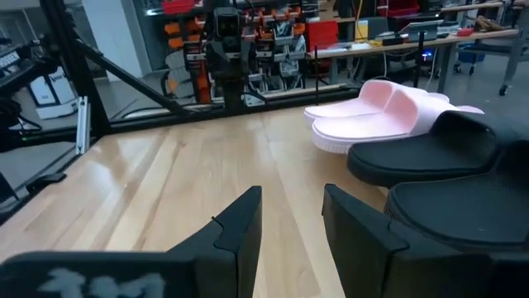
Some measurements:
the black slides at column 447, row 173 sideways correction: Right: 17.3 centimetres
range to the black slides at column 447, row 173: 26.8 centimetres
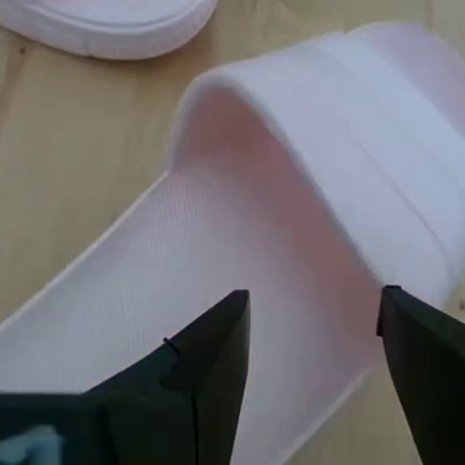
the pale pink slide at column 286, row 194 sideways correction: Left: 0.6 centimetres
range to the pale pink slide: 15.5 centimetres
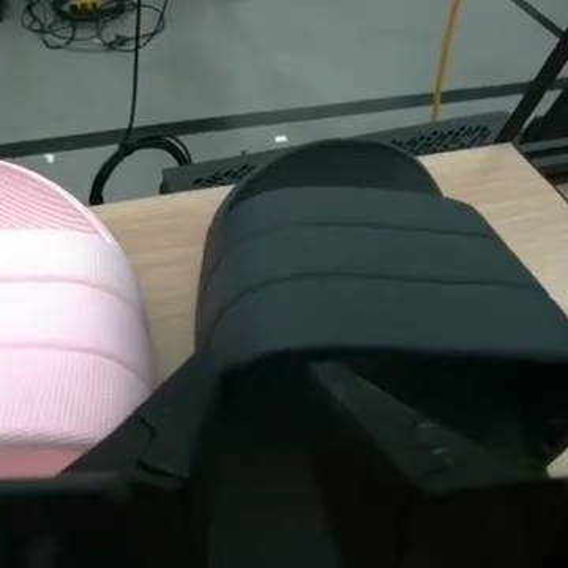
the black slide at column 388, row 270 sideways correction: Right: 3.0 centimetres
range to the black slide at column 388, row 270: 12.0 centimetres
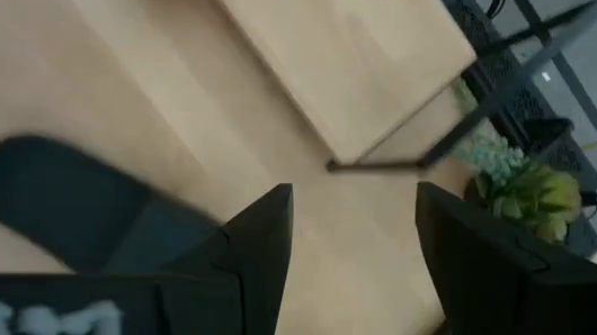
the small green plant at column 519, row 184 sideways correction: Right: 19.0 centimetres
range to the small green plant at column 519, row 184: 36.3 centimetres
